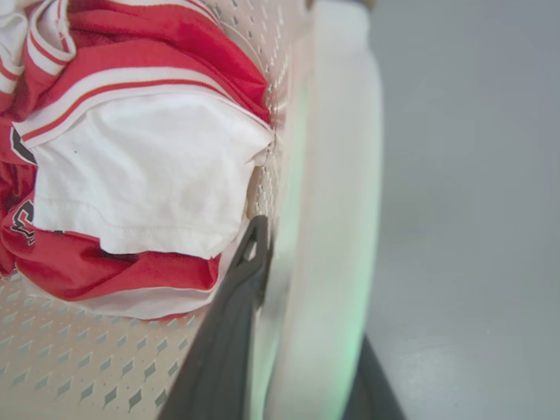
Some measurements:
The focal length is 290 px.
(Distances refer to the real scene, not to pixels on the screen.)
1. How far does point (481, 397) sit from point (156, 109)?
0.390 m.
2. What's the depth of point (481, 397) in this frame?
0.288 m.
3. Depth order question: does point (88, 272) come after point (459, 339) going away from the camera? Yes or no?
No.
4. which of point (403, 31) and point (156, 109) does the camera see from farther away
Point (403, 31).
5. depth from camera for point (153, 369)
0.169 m.
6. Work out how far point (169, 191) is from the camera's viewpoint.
0.181 m.
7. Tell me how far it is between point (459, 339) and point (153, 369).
0.263 m.
